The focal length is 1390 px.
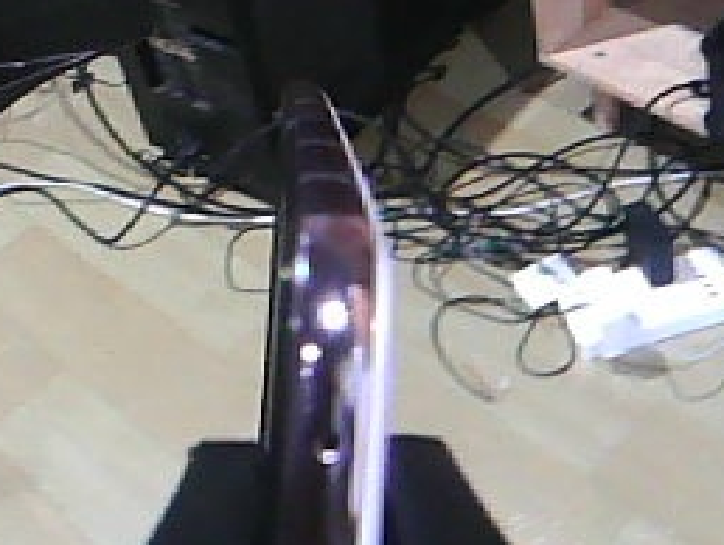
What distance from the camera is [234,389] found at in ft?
4.98

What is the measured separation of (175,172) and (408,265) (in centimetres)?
35.3

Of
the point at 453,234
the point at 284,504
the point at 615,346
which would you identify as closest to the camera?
the point at 284,504

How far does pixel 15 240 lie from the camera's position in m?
1.75

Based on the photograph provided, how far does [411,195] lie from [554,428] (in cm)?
39.2

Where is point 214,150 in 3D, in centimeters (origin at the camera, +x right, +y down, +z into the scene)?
(-18.1, -15.1, 169.6)

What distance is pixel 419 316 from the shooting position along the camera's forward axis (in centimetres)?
154.7

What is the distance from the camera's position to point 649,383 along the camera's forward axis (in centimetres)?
143.1

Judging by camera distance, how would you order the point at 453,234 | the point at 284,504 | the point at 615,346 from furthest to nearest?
the point at 453,234 → the point at 615,346 → the point at 284,504

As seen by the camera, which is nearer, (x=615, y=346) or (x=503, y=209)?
(x=615, y=346)

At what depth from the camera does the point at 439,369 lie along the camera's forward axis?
1.49m

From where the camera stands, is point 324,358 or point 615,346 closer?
point 324,358

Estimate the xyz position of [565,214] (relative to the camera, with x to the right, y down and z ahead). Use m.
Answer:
(0.234, -0.067, 1.606)

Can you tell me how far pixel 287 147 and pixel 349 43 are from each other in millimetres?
1535

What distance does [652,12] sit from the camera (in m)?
1.67

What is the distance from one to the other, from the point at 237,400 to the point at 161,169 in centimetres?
41.5

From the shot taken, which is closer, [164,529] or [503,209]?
[164,529]

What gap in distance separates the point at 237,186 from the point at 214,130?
0.292ft

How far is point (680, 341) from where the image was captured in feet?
4.79

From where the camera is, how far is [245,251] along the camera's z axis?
1.66m

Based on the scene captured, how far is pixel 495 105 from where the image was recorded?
5.805ft

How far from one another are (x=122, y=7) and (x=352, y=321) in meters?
0.38

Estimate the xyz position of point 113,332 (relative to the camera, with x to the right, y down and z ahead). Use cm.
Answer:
(-28.8, 7.0, 160.3)
